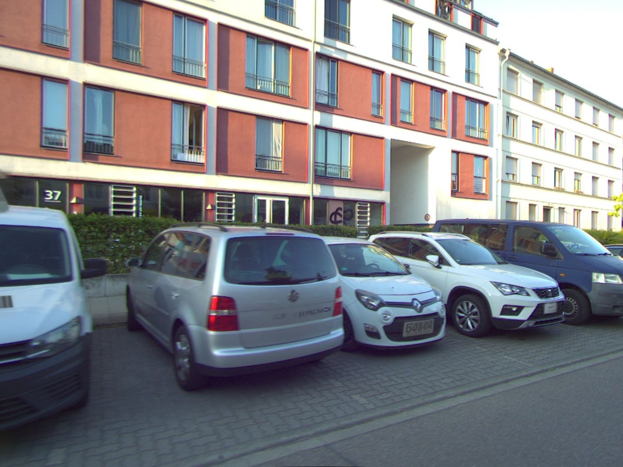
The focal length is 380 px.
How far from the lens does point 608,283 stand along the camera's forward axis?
6576 millimetres

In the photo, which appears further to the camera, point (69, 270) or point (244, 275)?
point (69, 270)

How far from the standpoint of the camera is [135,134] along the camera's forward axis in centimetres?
1525

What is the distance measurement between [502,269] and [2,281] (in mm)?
6250

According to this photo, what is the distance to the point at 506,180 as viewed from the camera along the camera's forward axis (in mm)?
26626

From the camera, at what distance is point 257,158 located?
1775 cm

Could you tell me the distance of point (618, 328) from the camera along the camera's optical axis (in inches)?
259

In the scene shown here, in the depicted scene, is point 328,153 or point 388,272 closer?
point 388,272

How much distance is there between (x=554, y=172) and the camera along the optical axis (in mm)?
31407

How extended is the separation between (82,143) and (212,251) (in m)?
13.7

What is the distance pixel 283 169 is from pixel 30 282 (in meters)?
15.3

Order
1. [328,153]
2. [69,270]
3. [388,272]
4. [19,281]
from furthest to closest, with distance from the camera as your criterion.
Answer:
[328,153], [388,272], [69,270], [19,281]

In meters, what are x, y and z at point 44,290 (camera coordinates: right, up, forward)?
(-2.22, -0.46, 3.27)

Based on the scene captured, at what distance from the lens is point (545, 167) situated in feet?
97.2

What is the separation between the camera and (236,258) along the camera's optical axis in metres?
3.65

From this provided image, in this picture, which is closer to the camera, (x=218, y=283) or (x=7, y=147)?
(x=218, y=283)

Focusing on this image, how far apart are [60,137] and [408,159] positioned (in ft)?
60.6

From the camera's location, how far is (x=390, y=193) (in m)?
25.6

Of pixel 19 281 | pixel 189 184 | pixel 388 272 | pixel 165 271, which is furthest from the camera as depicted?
pixel 189 184

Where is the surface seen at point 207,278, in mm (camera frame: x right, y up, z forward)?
(-922, -385, 3444)

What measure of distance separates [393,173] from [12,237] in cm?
2276

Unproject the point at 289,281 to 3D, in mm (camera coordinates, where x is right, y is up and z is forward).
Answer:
(-212, -455, 3793)

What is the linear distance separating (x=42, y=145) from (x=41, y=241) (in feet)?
37.3
